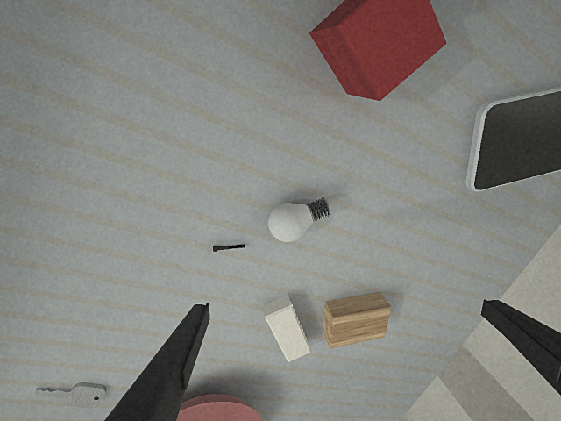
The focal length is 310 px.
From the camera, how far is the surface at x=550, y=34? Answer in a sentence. It's 21.3 centimetres away.
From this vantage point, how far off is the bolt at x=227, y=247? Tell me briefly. Somewhere near 22.0 centimetres.
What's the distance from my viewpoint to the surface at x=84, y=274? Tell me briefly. About 20.6 centimetres.
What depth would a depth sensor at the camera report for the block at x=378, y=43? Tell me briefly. About 14.6 centimetres from the camera.
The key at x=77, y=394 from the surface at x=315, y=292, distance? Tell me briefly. About 20.8 centimetres.
